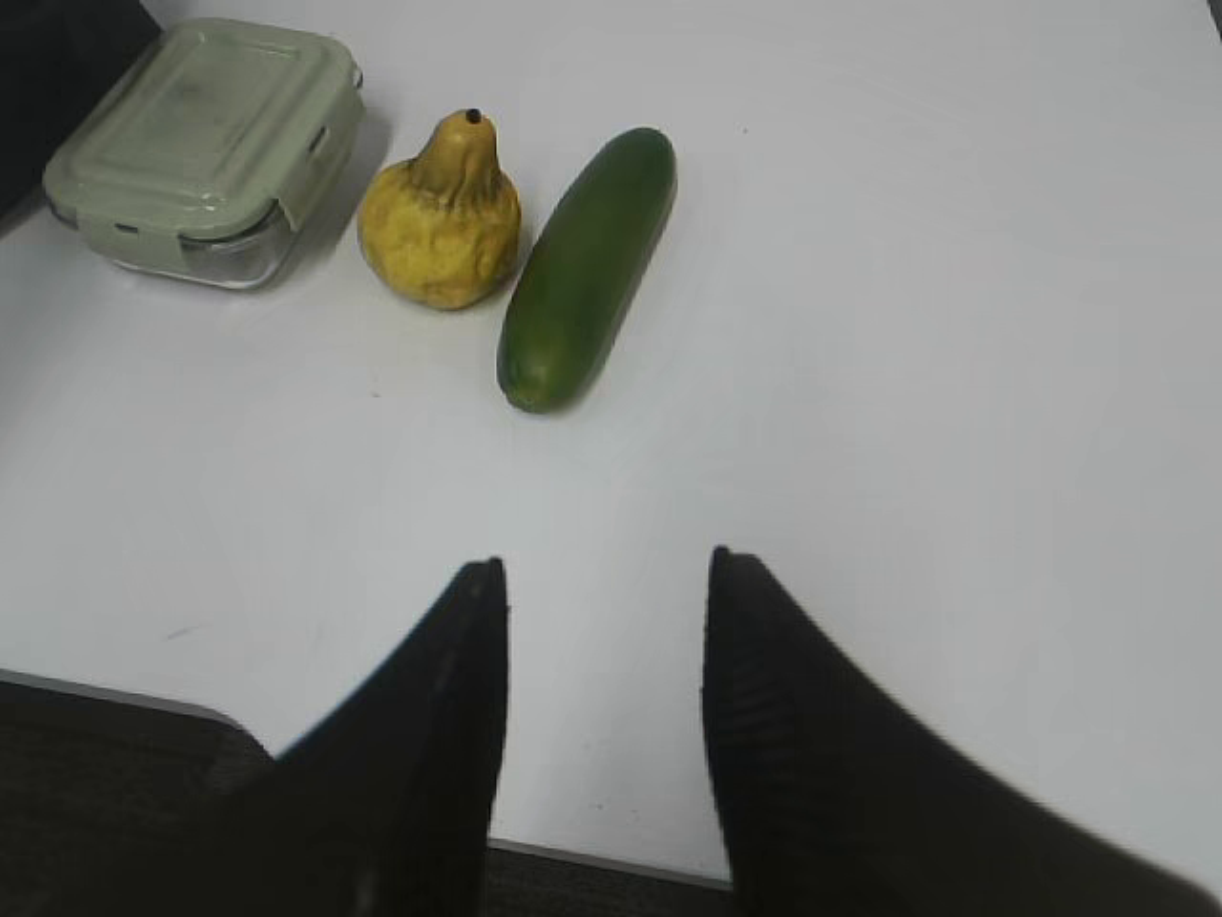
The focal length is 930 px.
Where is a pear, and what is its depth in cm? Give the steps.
Pixel: (442, 214)
Edges: (382, 278), (506, 174)
Apparent size = sqrt((506 - 382)^2 + (278 - 174)^2) = 162 px
Physical size ≈ 7.1 cm
Depth = focal length * physical size / apparent size = 930 * 7.1 / 162 = 40.8 cm
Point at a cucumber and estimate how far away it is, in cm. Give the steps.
Pixel: (587, 264)
Edges: (533, 245), (636, 290)
Apparent size = sqrt((636 - 533)^2 + (290 - 245)^2) = 112 px
Physical size ≈ 5.2 cm
Depth = focal length * physical size / apparent size = 930 * 5.2 / 112 = 43.2 cm
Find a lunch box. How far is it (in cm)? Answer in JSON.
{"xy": [207, 151], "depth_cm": 40.3}
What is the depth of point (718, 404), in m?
0.41
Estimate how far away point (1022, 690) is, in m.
0.35
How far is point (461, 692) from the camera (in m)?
0.09
